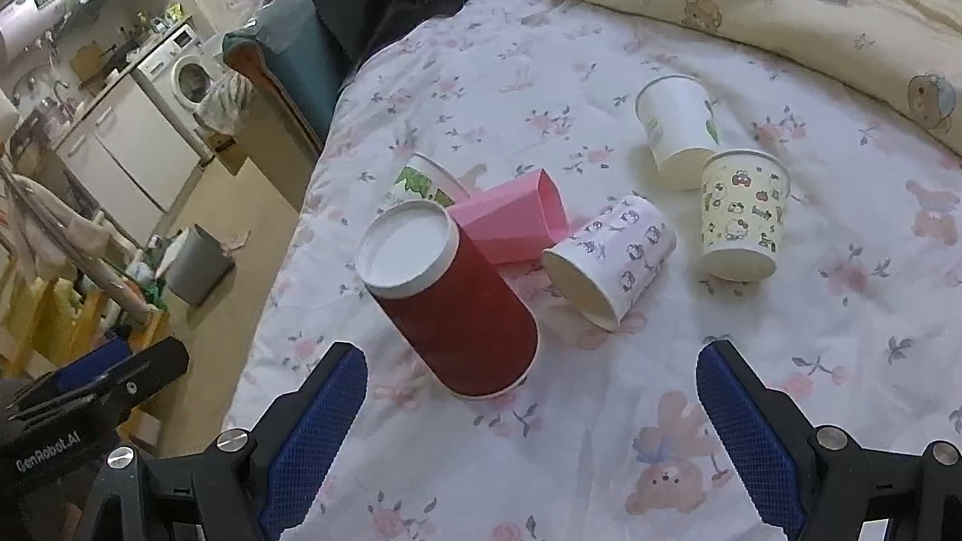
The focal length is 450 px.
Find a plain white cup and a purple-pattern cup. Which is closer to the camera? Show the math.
Plain white cup: pixel (678, 132), depth ~ 33.4 cm
Purple-pattern cup: pixel (612, 264), depth ~ 26.6 cm
Depths: 26.6 < 33.4
Closer: purple-pattern cup
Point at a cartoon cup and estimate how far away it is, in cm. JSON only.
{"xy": [740, 217], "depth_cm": 26.1}
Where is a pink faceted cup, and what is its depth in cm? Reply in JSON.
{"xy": [509, 220], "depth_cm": 32.6}
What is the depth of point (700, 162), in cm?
33.0
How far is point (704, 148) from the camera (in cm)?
32.1
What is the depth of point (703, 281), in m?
0.299
